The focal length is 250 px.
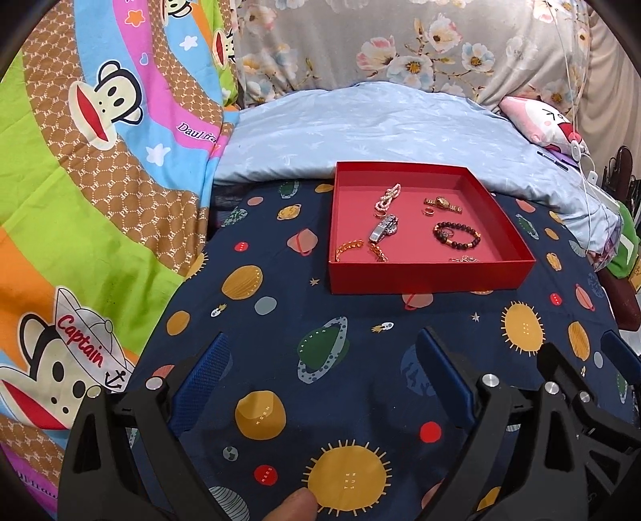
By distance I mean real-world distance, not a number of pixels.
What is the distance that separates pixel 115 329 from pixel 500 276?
48.6cm

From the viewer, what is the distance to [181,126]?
18.44 inches

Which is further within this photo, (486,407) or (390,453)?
(390,453)

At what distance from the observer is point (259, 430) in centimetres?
16.7

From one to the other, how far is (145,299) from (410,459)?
0.375 m

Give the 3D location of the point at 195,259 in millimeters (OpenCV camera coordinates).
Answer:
(-202, -2, 362)

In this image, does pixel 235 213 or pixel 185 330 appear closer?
pixel 185 330

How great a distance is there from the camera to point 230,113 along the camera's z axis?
677 mm

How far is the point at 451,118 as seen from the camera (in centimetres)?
68.7

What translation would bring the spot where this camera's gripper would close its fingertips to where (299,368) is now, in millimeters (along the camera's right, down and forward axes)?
(-19, 63, 77)

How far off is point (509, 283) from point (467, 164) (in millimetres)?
297

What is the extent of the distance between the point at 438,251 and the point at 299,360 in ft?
0.709

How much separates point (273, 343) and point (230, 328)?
0.170 ft

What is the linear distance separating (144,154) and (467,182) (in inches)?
24.30

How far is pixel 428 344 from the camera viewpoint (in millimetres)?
96

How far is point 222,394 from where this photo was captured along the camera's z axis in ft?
0.623

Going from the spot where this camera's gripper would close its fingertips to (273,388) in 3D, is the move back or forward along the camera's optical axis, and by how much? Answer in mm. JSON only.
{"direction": "forward", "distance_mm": 64}

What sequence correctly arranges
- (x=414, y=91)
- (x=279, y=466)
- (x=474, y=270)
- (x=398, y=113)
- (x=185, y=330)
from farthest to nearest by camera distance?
(x=414, y=91)
(x=398, y=113)
(x=185, y=330)
(x=474, y=270)
(x=279, y=466)

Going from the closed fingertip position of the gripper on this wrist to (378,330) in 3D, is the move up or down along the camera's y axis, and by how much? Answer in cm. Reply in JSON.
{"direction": "down", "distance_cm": 3.2}

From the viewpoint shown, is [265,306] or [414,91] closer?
[265,306]

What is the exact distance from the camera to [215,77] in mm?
579

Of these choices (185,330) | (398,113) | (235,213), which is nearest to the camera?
(185,330)

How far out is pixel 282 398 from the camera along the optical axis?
0.614 ft

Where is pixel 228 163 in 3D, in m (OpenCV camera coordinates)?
(-0.190, -0.200, 0.457)

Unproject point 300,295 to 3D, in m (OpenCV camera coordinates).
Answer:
(-0.022, 0.038, 0.266)

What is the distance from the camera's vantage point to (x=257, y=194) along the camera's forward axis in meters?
0.441

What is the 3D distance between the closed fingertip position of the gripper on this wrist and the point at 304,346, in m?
0.104
